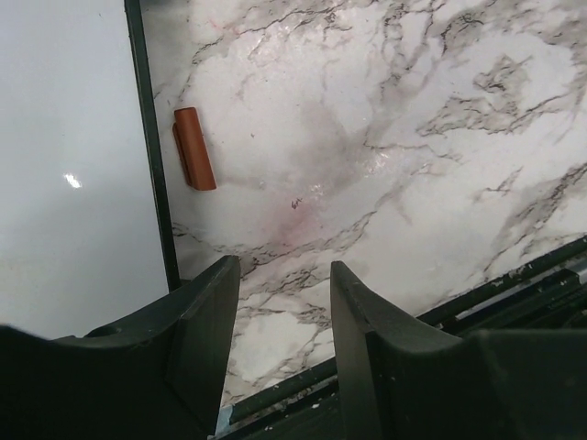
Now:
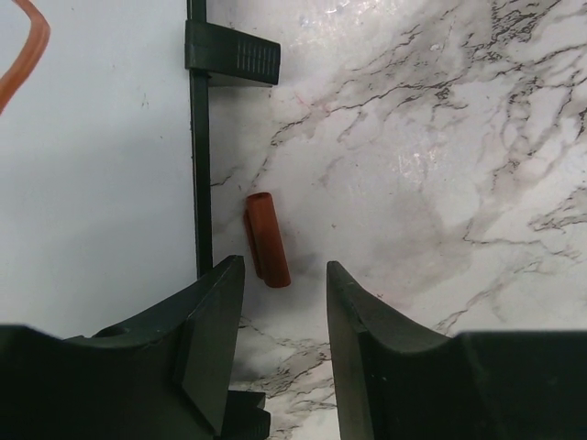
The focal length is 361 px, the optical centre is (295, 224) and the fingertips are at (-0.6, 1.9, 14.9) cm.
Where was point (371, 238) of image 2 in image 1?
[286, 145]
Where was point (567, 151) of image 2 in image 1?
[437, 66]
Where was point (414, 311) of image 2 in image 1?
[330, 213]
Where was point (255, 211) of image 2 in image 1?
[183, 124]
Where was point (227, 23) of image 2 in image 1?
out of view
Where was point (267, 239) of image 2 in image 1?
[194, 150]
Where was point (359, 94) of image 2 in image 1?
[262, 19]
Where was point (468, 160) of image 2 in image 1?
[358, 75]
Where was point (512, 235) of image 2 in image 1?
[403, 140]
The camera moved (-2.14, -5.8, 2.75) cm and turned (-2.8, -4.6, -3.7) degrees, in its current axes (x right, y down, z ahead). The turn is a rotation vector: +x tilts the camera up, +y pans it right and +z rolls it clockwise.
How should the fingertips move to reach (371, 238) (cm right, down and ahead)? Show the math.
In image 1: (286, 145)
Lens distortion: small
With the camera's turn undone = (286, 145) rotated by (2.8, 4.6, 3.7) degrees = (321, 127)
Disparity in y = 127 - 238 = -111 px
Pixels from centre = 127 - 224 = -97 px
Depth = (focal length · move down - pixels from centre · move ahead) / disparity = (361 · (-5.8) - (-97) · 2.75) / (-111) = (-2093.8 - (-266.75)) / (-111) = -1827.05 / (-111) = 16.5 cm
Right of the camera = (x - centre x) · depth / focal length = (371 - 295) · 16.5 / 361 = 3.5 cm
Down from the camera = (y - centre y) · depth / focal length = (238 - 224) · 16.5 / 361 = 0.6 cm
From the fingertips = (right, down, depth) - fingertips = (3.5, 0.6, 16.5) - (-0.6, 1.9, 14.9) = (4.1, -1.3, 1.6) cm
Would closing now pinch that exact spot? no
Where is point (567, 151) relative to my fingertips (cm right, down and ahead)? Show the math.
In image 1: (437, 66)
Lens distortion: small
With the camera's turn undone = (437, 66) rotated by (2.8, 4.6, 3.7) degrees = (487, 49)
Disparity in y = 49 - 151 = -102 px
Pixels from centre = 49 - 224 = -175 px
Depth = (focal length · move down - pixels from centre · move ahead) / disparity = (361 · (-5.8) - (-175) · 2.75) / (-102) = (-2093.8 - (-481.25)) / (-102) = -1612.55 / (-102) = 15.8 cm
Right of the camera ≈ 12.1 cm
Down from the camera ≈ -3.2 cm
From the fingertips = (right, down, depth) - fingertips = (12.1, -3.2, 15.8) - (-0.6, 1.9, 14.9) = (12.7, -5.1, 0.9) cm
Would closing now pinch that exact spot? no
